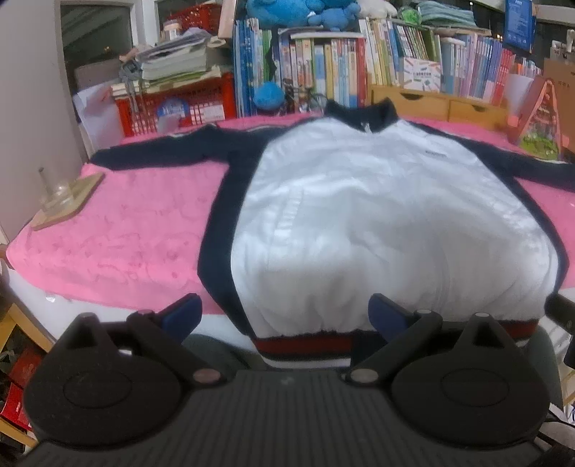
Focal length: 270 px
Compare the depth of the red crate seen at 180,108 and the wooden board seen at 71,206; which is closer to the camera?
the wooden board
Point 103,196: how much farther than point 156,303?
12.1 cm
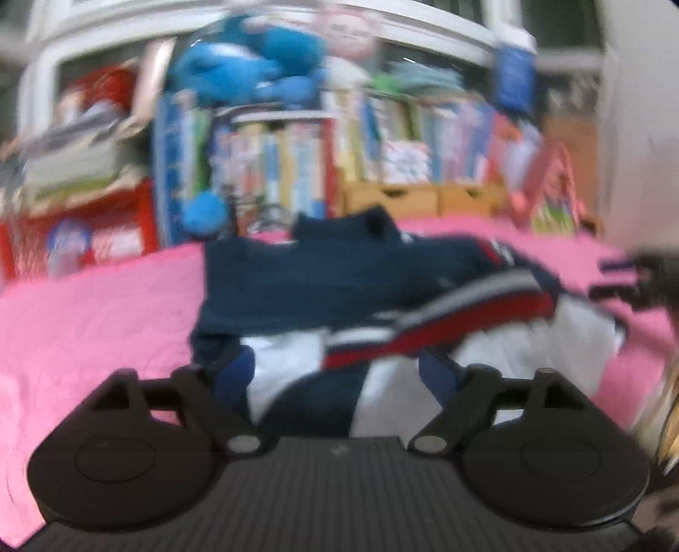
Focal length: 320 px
Compare the depth of the navy garment seen at 306,280 and the blue plush toy seen at 251,63; which is closer to the camera?
the navy garment
Point 104,254: how much farther than the pink bedspread seen at 98,306?
11.9 cm
